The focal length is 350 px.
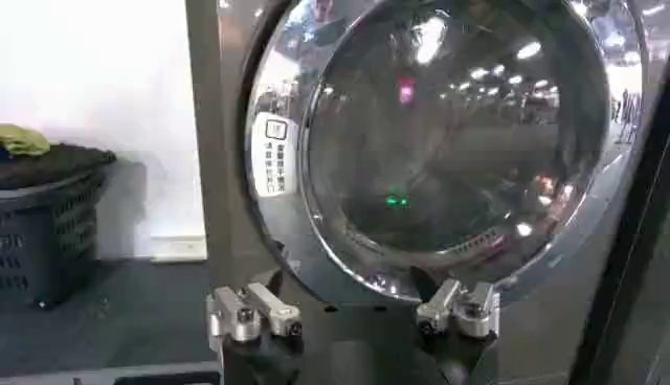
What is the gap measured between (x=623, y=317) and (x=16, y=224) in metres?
1.292

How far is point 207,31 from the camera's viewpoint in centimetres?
39.7

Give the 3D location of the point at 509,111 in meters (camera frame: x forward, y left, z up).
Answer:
(0.498, -0.251, 0.124)

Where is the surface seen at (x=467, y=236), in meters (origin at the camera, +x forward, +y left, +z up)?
(0.547, -0.209, -0.063)

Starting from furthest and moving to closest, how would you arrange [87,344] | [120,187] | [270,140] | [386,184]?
[120,187], [87,344], [386,184], [270,140]

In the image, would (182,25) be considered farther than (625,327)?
Yes

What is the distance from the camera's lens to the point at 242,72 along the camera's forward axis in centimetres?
40.7

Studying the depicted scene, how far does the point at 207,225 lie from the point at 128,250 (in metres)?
0.918

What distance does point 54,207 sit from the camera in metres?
0.867

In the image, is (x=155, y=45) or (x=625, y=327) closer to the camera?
(x=625, y=327)

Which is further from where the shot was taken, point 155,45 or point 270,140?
point 155,45

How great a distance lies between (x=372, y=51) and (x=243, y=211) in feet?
0.868

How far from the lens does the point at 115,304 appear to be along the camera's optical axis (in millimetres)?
963

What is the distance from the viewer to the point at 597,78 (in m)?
0.449

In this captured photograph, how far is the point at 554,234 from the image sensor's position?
1.663 feet

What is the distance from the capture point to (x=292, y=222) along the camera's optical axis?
425 millimetres

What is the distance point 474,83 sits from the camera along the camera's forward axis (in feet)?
1.596

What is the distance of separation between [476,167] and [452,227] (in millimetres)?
100

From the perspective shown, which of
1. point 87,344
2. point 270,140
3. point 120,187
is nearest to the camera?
point 270,140

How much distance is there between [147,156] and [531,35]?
109.7cm

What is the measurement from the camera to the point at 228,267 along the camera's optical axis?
0.495 meters

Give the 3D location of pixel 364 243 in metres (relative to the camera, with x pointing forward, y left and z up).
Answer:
(0.507, -0.042, -0.068)

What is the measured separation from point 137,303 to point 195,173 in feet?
1.426
